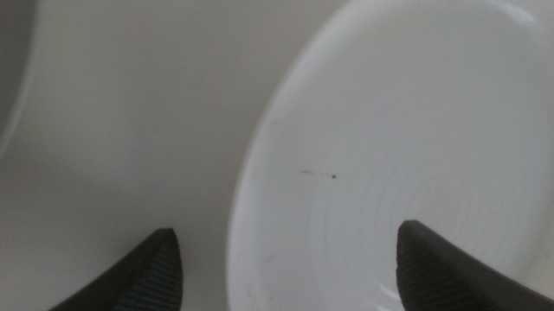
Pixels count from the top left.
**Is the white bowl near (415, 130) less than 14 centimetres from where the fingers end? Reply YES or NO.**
YES

